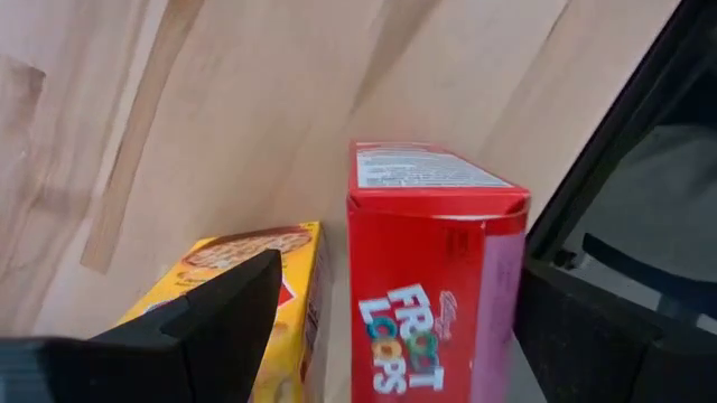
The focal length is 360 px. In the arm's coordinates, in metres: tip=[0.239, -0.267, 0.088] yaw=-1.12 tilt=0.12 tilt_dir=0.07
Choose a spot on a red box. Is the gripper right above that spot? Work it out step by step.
Red box: at (439, 214)
Where the gripper would land: (394, 267)
Offset right in the picture ≈ 0.006 m
Offset up in the picture ≈ 0.022 m
Picture right, in the arm's axes = (cos(yaw), sin(yaw)) = (cos(-1.12), sin(-1.12)) = (0.436, -0.900)
Picture up, in the arm's axes = (-sin(yaw), cos(yaw)) = (0.900, 0.436)
Move = offset right × picture right + offset up × picture up = 0.006 × (0.436, -0.900) + 0.022 × (0.900, 0.436) = (0.022, 0.004) m
New position = tip + move = (0.239, -0.267) + (0.022, 0.004) = (0.261, -0.263) m
Distance to move = √(0.022² + 0.004²) = 0.022 m
Lined up (within 0.02 m)? 0.022 ≥ 0.02, so no
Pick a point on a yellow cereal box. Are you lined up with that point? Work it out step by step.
Yellow cereal box: at (217, 253)
Where the gripper would land: (394, 267)
Offset right in the picture ≈ -0.082 m
Offset up in the picture ≈ -0.024 m, after correcting for the viewing angle (in raw pixels, the point is above the landing spot)
Picture right, in the arm's axes = (cos(yaw), sin(yaw)) = (cos(-1.12), sin(-1.12)) = (0.436, -0.900)
Picture up, in the arm's axes = (-sin(yaw), cos(yaw)) = (0.900, 0.436)
Move = offset right × picture right + offset up × picture up = -0.082 × (0.436, -0.900) + (-0.024) × (0.900, 0.436) = (-0.057, 0.063) m
New position = tip + move = (0.239, -0.267) + (-0.057, 0.063) = (0.182, -0.204) m
Distance to move = √((-0.057)² + 0.063²) = 0.085 m
Lined up (within 0.02 m)? 0.085 ≥ 0.02, so no
